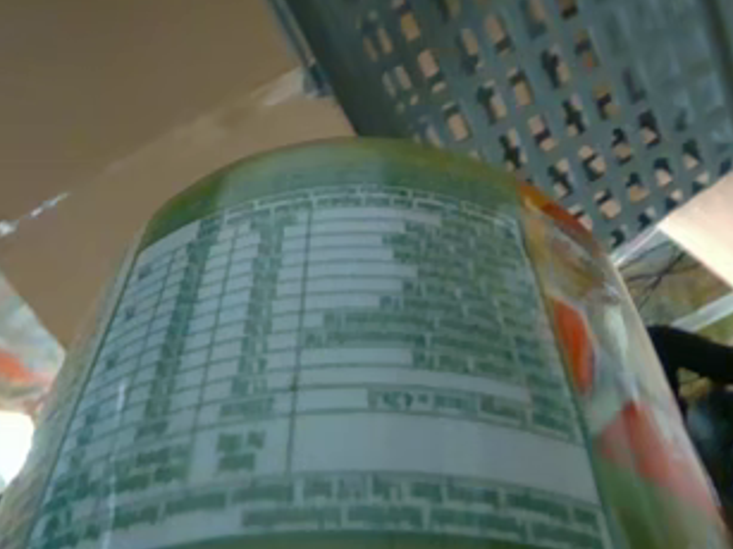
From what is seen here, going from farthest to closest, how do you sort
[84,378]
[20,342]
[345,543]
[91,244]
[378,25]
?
[20,342] → [91,244] → [378,25] → [84,378] → [345,543]

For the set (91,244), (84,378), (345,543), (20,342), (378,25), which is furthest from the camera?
(20,342)

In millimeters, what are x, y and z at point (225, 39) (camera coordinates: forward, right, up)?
(791, -147, 245)

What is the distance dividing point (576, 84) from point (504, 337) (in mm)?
460

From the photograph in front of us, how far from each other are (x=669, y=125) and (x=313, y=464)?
1.713ft

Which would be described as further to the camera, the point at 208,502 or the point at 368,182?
the point at 368,182

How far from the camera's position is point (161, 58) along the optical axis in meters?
0.787

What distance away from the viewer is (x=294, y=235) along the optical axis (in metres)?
0.074

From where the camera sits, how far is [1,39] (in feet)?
2.443

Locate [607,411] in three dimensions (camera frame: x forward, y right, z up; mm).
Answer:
(67, 20, -12)

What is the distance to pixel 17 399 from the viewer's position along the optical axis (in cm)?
229.2

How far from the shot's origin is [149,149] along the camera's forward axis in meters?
0.825

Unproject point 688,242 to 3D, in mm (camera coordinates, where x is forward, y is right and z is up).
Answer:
(914, 379, 39)

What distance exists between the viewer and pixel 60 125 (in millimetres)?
792

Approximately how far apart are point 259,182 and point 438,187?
1.9 cm

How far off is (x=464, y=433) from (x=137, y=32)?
2.601 ft

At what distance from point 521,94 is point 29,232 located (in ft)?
1.909

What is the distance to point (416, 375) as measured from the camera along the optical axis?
0.204 ft

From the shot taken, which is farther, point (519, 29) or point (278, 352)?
point (519, 29)

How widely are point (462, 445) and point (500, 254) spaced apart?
0.024 metres

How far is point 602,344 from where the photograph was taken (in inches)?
2.89

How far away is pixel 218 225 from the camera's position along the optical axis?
78 millimetres

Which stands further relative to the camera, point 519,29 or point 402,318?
point 519,29
